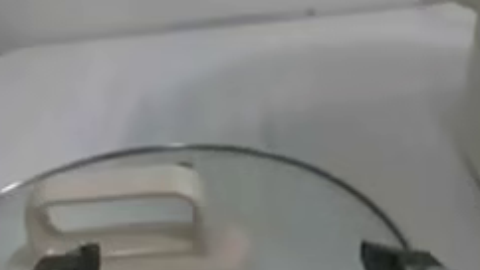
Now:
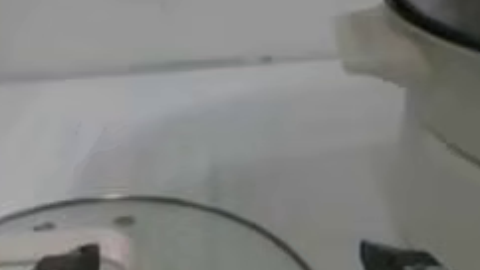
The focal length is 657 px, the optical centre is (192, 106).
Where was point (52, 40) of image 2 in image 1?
out of view
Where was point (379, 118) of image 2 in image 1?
[435, 62]
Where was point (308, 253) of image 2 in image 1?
[374, 194]
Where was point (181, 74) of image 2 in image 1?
[224, 28]
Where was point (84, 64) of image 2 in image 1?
[124, 21]
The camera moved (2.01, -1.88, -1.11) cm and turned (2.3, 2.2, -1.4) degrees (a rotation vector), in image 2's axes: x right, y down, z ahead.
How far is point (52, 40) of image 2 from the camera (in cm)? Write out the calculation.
In image 1: out of view, so can't triangulate
Depth ≈ 70.6 cm
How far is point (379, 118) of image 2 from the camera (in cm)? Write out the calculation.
In image 1: (435, 62)
Lens distortion: small
Corrected for the turn = (435, 62) rotated by (-2.3, -2.2, 1.4) degrees = (407, 94)
Parallax in x = 407 − 379 = 28 px
Pixels from centre = 407 − 192 = 215 px
Depth = (focal length × move right − pixels from centre × move ahead) ÷ parallax = (657 × 2.01 − 215 × (-1.11)) ÷ 28 = (1320.57 − (-238.65)) ÷ 28 = 1559.22 ÷ 28 = 55.7 cm
